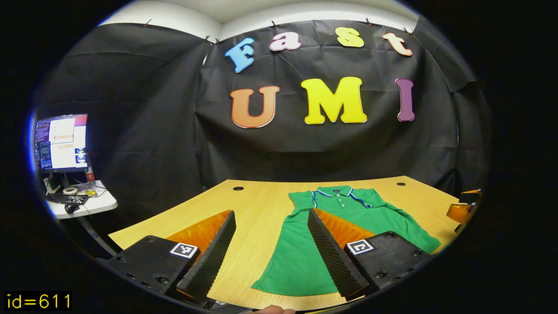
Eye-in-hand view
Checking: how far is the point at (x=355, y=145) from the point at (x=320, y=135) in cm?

19.4 cm

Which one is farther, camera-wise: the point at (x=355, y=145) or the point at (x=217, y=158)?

the point at (x=217, y=158)

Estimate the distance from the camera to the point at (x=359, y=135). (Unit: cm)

62.6 cm

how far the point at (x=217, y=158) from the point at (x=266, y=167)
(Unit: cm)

32.2 cm

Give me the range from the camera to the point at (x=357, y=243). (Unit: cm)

6.2 cm

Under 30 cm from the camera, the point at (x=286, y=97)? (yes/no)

no

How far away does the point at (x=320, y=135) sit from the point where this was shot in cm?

67.2 cm

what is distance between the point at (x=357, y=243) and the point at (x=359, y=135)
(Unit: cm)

70.2 cm

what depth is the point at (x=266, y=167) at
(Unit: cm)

75.9 cm

